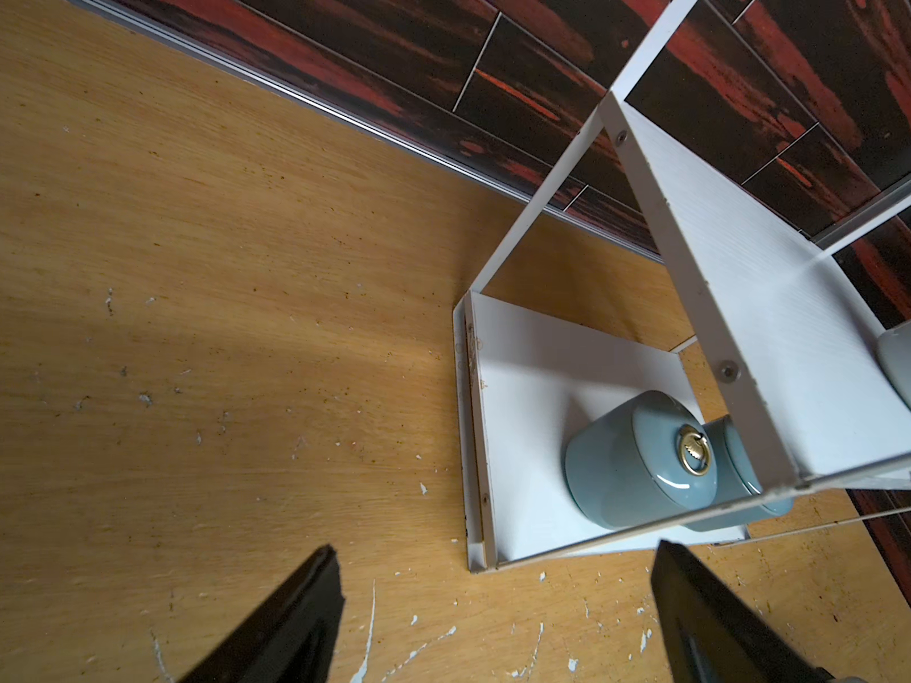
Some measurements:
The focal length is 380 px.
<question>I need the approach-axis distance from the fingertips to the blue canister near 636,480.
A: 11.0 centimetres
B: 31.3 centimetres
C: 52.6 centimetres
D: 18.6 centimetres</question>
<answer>A</answer>
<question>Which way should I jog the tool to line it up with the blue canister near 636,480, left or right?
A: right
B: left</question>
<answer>A</answer>
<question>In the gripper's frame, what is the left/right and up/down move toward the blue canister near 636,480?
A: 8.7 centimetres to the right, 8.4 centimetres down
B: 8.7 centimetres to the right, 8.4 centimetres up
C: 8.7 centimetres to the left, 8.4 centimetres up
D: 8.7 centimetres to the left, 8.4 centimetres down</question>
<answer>A</answer>
